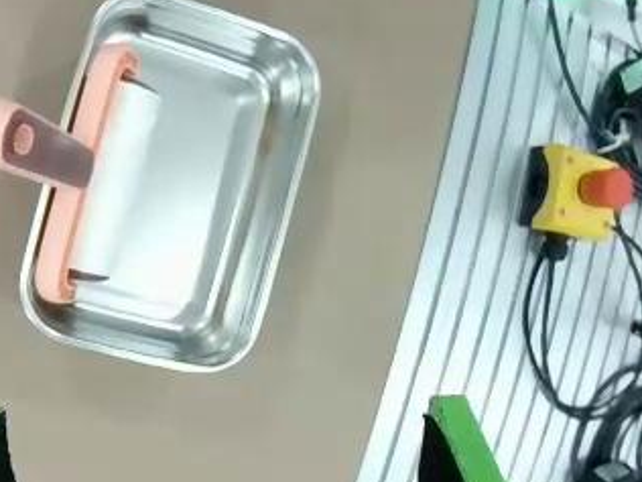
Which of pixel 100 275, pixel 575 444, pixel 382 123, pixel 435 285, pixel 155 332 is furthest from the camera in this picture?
pixel 575 444

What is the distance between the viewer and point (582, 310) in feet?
2.464

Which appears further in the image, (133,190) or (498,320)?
(498,320)

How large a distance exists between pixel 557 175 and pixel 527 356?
186mm

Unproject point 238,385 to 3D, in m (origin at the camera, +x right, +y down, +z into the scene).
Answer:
(-0.049, 0.088, 0.443)

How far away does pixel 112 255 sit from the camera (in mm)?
366

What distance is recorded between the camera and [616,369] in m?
0.779

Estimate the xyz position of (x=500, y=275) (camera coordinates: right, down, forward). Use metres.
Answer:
(0.175, 0.034, 0.702)

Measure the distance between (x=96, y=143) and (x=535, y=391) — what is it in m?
0.552

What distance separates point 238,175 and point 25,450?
0.205 metres

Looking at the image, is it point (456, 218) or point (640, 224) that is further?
point (640, 224)

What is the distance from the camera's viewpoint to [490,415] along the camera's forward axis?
2.331ft

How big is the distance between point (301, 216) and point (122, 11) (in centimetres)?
16.6

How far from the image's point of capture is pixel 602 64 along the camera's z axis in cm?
74.6

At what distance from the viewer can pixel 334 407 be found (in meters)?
0.471

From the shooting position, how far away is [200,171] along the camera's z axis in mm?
424

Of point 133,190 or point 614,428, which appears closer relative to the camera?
point 133,190

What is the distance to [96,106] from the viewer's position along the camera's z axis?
0.338m

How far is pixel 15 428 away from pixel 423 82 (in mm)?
336

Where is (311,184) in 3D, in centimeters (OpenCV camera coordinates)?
(-0.5, -3.5, 45.4)

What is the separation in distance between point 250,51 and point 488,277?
380 mm

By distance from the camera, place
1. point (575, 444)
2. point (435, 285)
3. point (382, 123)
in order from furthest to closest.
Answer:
1. point (575, 444)
2. point (435, 285)
3. point (382, 123)

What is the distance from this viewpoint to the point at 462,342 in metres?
0.688
